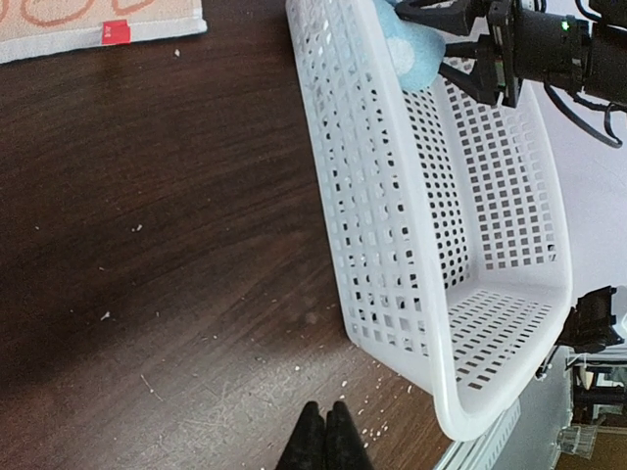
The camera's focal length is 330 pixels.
To remove the part of the blue towel seen at (x=416, y=46) from the shot by discarding one half, right or left, which half goes? Format: JSON Answer: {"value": "right"}
Suppose a robot drags the red tag seen at (x=116, y=31) a little to the right. Relative to the image, is that toward the centre or away from the centre? Format: JSON Answer: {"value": "toward the centre"}
